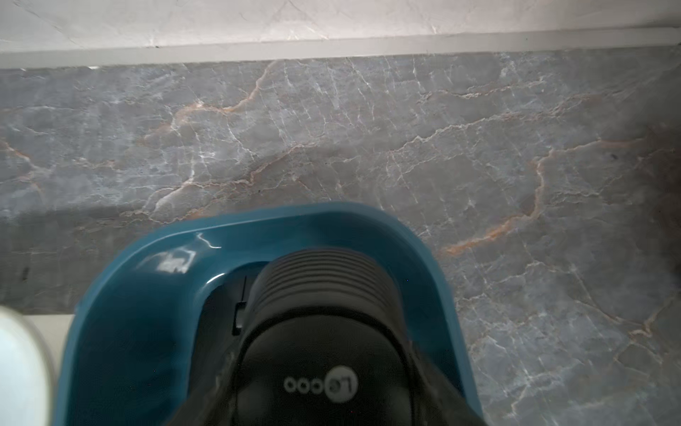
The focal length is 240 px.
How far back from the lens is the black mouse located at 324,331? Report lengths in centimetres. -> 6.4 cm.
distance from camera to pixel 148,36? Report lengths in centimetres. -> 22.6 cm.
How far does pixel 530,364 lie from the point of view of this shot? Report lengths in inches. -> 6.0 in.
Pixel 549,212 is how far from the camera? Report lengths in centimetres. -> 17.8 cm.
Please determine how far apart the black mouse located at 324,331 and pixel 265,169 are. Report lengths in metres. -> 0.145 m.
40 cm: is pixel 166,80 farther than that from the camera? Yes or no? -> No.
